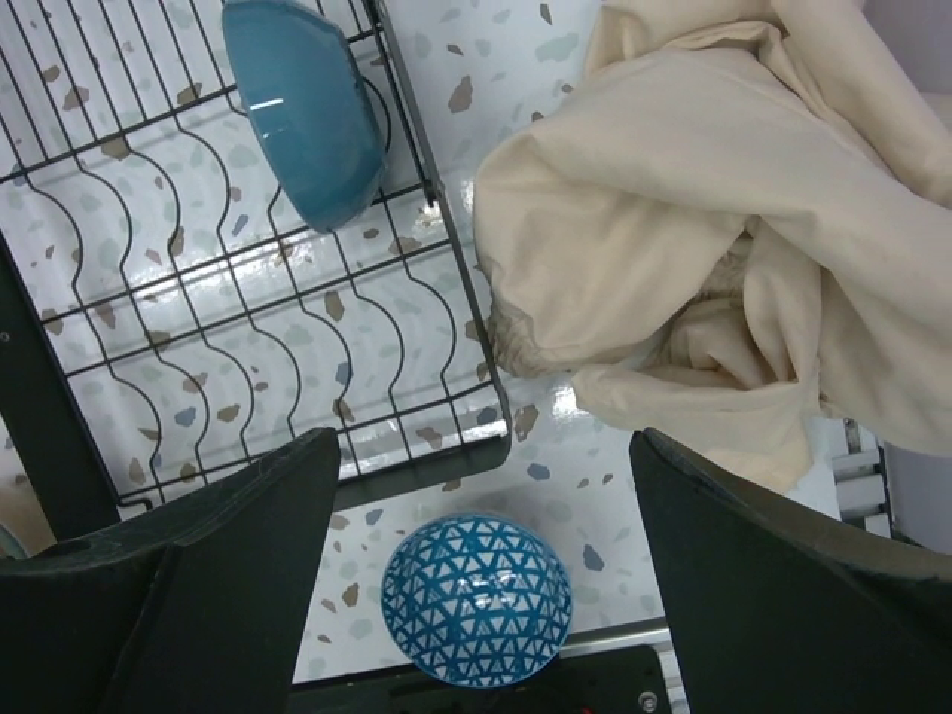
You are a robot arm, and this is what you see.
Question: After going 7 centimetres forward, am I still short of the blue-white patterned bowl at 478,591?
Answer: Nope.

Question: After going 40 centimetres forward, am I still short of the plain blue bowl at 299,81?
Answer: Nope.

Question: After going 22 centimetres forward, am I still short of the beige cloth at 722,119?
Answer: Nope.

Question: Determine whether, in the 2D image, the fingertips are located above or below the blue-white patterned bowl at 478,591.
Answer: In the 2D image, the fingertips are above the blue-white patterned bowl at 478,591.

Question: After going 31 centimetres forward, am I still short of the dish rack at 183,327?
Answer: Nope.

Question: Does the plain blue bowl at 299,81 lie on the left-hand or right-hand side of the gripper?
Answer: I'm going with left.

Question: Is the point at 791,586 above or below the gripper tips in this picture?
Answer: The point at 791,586 appears below the gripper tips in the picture.

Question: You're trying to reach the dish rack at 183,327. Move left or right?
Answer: Should be left.

